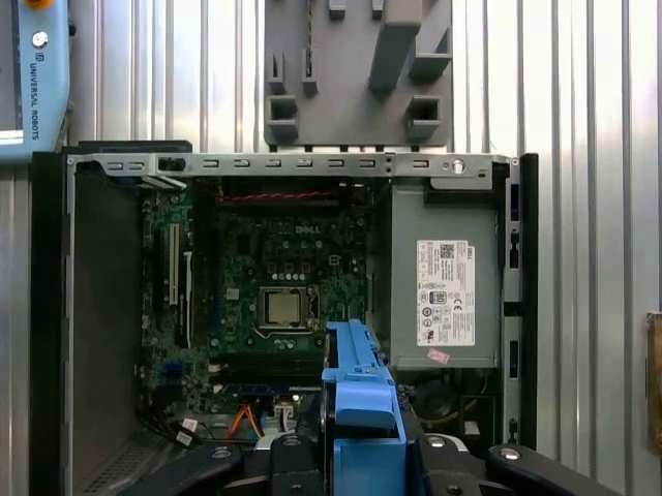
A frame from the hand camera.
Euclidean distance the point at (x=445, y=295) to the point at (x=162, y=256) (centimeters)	30.0
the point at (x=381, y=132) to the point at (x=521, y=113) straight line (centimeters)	16.1
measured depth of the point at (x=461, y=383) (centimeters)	44.5
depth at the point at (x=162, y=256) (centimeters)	43.9
